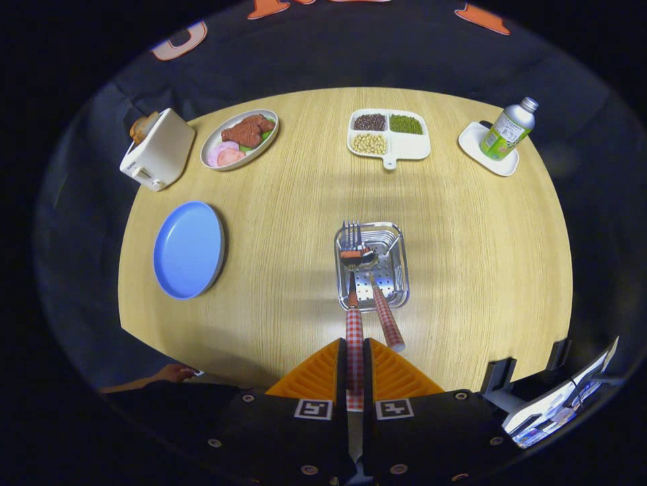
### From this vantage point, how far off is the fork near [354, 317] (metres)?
0.155 m.

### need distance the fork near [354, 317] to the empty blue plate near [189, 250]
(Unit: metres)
0.380 m.

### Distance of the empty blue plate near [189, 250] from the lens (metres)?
0.389 m.

